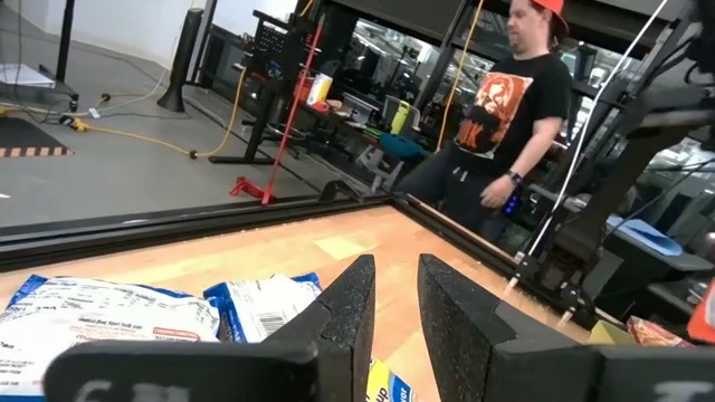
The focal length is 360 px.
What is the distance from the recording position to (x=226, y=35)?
136.66 inches

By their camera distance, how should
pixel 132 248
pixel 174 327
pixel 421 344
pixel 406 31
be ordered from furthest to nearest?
1. pixel 406 31
2. pixel 421 344
3. pixel 132 248
4. pixel 174 327

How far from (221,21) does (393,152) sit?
7.965 feet

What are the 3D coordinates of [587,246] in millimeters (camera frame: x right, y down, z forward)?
(394, 73, 625)

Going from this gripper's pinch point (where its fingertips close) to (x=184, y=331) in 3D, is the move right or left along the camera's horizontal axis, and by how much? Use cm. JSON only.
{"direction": "left", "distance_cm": 12.6}

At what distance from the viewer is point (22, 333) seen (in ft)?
0.644

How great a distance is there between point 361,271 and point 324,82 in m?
2.381

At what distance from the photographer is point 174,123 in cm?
288.0

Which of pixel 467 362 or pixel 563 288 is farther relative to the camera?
pixel 563 288

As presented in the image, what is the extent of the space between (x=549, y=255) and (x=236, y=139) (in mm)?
2946

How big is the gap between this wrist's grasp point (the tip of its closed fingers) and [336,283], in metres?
0.031

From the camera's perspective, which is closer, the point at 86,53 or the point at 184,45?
the point at 184,45

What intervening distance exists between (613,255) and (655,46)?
2679 millimetres

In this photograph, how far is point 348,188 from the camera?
0.697 meters

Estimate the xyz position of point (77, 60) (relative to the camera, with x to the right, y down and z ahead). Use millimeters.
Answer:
(-2499, -1269, 3157)

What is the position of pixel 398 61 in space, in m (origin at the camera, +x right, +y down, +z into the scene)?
(0.359, -1.366, 3.456)

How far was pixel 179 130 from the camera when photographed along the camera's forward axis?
9.215ft

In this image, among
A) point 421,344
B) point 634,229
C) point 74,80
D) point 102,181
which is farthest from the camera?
point 74,80

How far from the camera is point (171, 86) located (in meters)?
3.074

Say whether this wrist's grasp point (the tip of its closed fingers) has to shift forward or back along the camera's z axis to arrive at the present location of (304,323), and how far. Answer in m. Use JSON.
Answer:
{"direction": "back", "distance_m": 0.045}

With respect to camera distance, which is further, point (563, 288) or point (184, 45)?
point (184, 45)

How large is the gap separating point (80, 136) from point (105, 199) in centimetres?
69.3

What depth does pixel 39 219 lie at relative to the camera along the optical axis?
137.5 cm

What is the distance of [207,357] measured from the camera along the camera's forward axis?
0.035m

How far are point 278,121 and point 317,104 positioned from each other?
3.481ft

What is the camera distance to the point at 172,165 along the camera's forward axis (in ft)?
7.443

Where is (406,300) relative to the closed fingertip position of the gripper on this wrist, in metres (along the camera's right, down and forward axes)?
(0.049, 0.106, 0.359)
